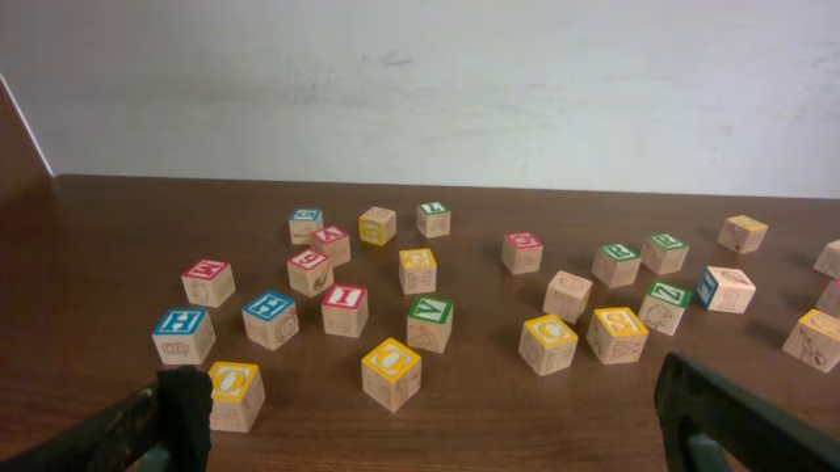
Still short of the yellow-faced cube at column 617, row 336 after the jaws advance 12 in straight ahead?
No.

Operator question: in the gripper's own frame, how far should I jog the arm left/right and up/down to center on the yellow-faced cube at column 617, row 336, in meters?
Right: 0.15 m / down: 0.14 m.

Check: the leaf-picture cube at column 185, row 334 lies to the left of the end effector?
Yes.

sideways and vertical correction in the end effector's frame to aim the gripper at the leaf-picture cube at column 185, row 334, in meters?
Left: 0.17 m / down: 0.13 m.

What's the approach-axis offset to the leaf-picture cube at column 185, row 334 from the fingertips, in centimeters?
17 cm.

